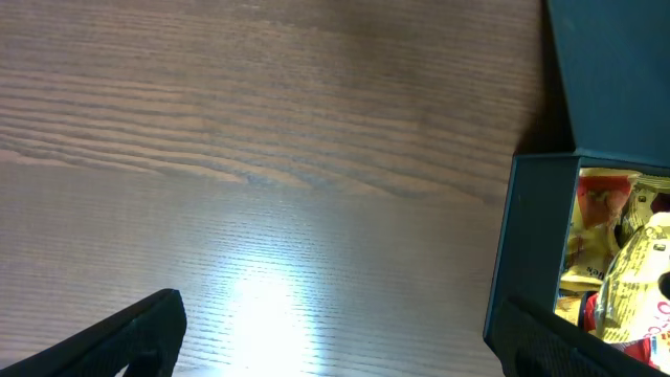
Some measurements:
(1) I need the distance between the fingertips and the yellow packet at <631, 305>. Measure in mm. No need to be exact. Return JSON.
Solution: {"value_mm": 283}
